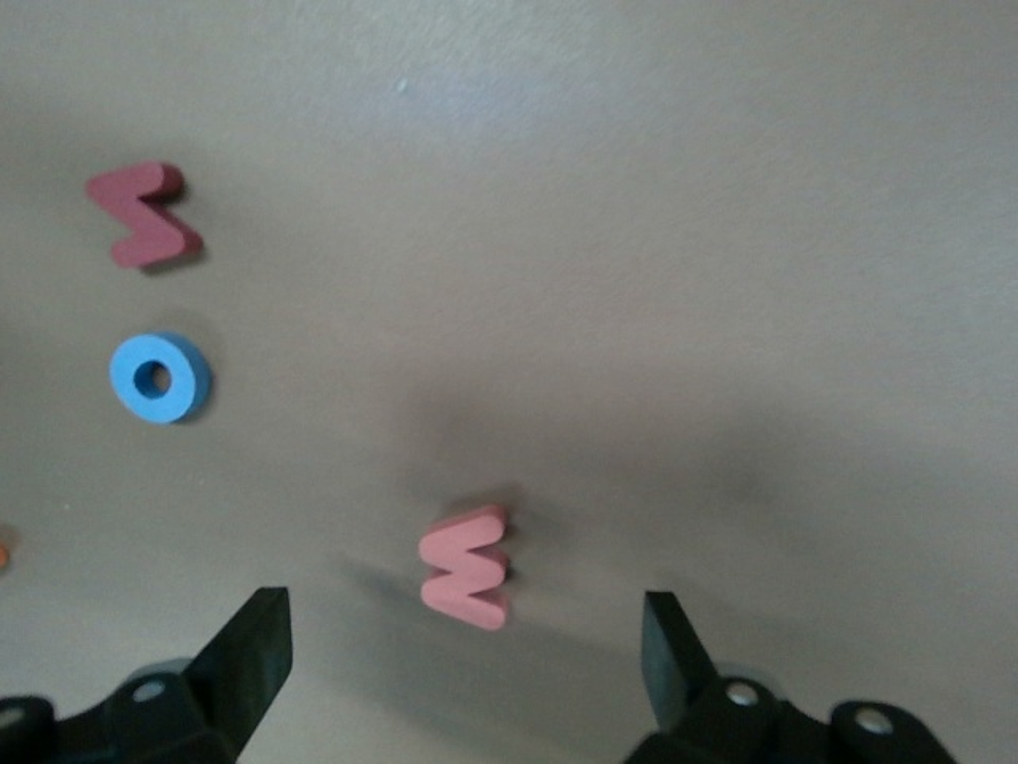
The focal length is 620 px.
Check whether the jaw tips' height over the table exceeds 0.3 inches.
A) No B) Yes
B
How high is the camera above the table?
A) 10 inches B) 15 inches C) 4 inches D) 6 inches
D
